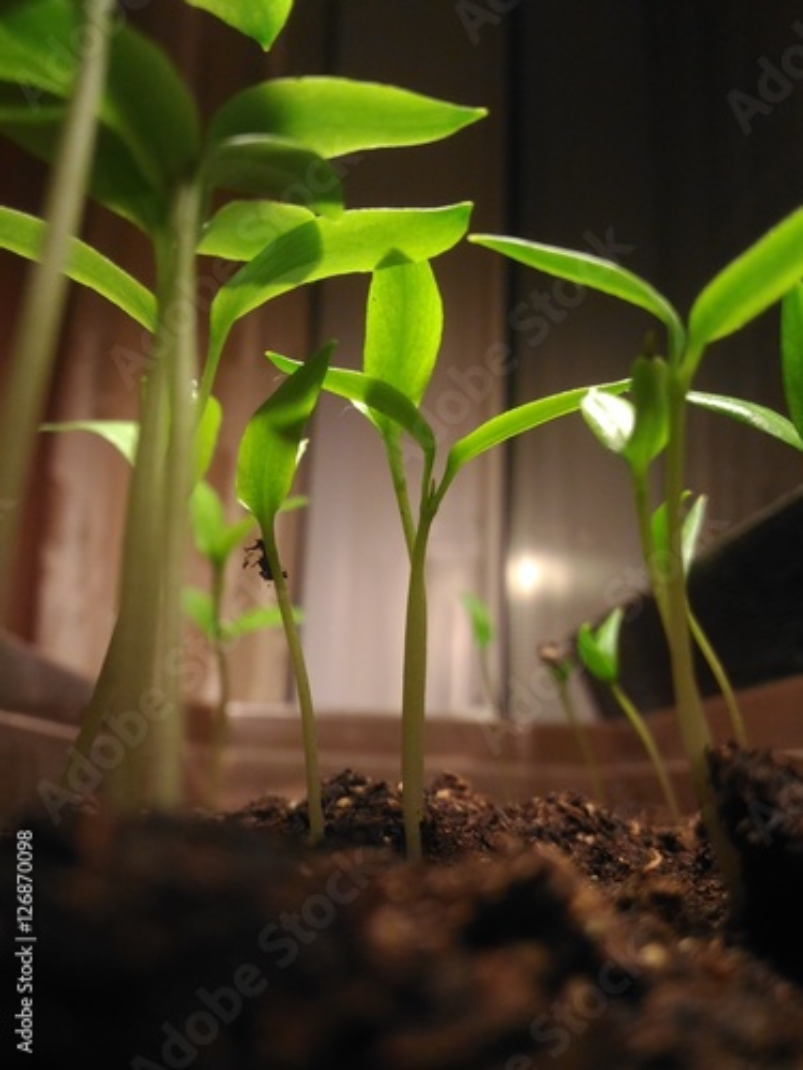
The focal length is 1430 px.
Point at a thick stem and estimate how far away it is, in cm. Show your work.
Pixel: (416, 690)
Edge pixels: (412, 857), (425, 510)
Size in the image = √((425 − 412)² + (857 − 510)²) = 347 px
True size ≈ 3.0 cm
Depth = focal length × true size ÷ size in the image = 1430 × 3.0 ÷ 347 = 12.4 cm
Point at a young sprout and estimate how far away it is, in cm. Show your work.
Pixel: (397, 418)
Edge pixels: (418, 264), (418, 854)
Size in the image = 854 − 264 = 590 px
True size ≈ 5.3 cm
Depth = focal length × true size ÷ size in the image = 1430 × 5.3 ÷ 590 = 12.8 cm
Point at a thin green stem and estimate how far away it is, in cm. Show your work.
Pixel: (684, 638)
Edge pixels: (671, 369), (731, 891)
Size in the image = √((731 − 671)² + (891 − 369)²) = 525 px
True size ≈ 4.0 cm
Depth = focal length × true size ÷ size in the image = 1430 × 4.0 ÷ 525 = 10.9 cm
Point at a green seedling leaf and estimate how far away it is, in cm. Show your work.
Pixel: (341, 114)
Edge pixels: (219, 112), (485, 114)
Size in the image = √((485 − 219)² + (114 − 112)²) = 266 px
True size ≈ 2.0 cm
Depth = focal length × true size ÷ size in the image = 1430 × 2.0 ÷ 266 = 10.8 cm
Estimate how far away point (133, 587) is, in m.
0.100
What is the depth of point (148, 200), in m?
0.111
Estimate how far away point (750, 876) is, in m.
0.102
